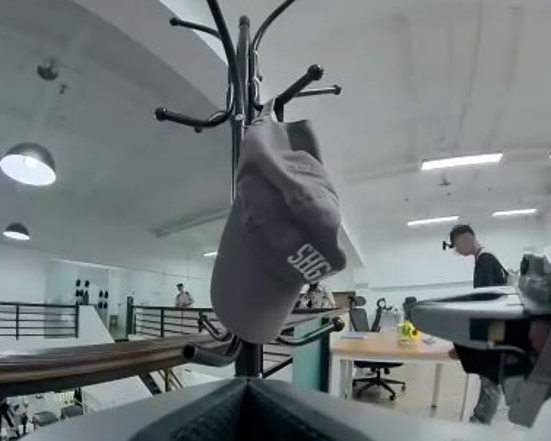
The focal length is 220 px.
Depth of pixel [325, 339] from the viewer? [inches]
It's 53.8 in away.
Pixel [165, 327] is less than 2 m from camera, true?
No.
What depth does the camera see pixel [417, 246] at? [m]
The camera is 5.442 m from pixel [417, 246].
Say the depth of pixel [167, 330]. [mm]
4160 mm, roughly.
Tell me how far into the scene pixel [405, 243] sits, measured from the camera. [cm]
The depth is 558.0 cm.
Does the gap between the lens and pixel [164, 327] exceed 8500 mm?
No.
